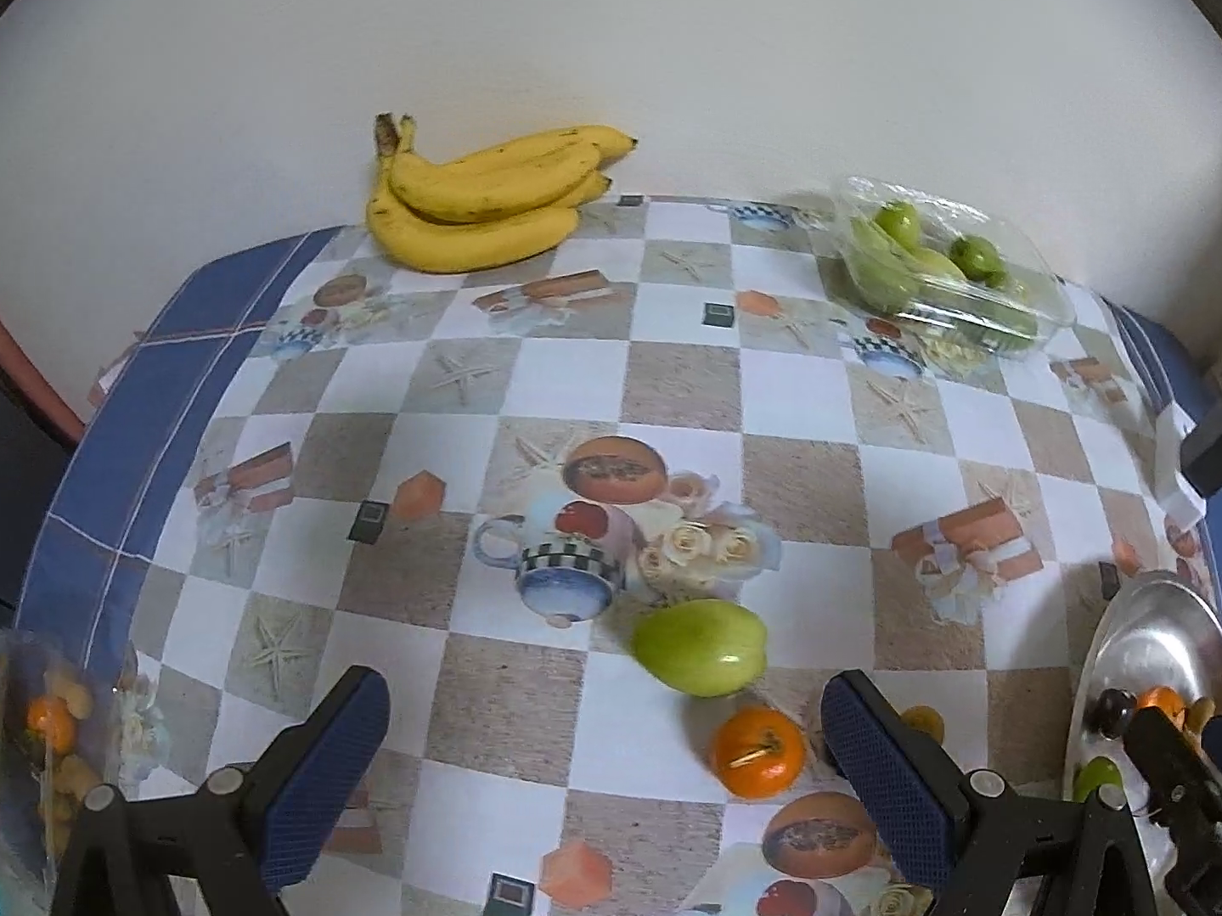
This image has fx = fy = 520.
**Question:** How wide should I open the fingers to get around the green apple at x=702, y=649 (inches)? Just the number.
**Answer:** 2.0

**Question:** Find the distance between the green apple at x=702, y=649 and the camera. Give it in inches. Just the number.
**Answer:** 7.4

